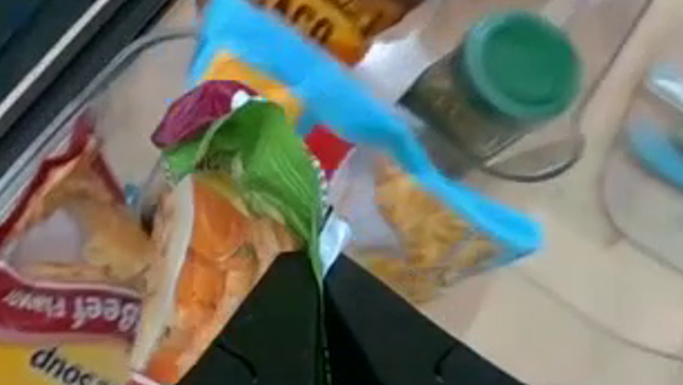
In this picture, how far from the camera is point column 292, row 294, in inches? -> approximately 3.5 in
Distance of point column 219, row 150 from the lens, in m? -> approximately 0.113 m
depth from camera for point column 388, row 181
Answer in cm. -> approximately 22.2 cm
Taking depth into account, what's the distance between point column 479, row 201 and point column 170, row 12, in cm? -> approximately 20.5 cm
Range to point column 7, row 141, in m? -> approximately 0.303 m
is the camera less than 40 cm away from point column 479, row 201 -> yes
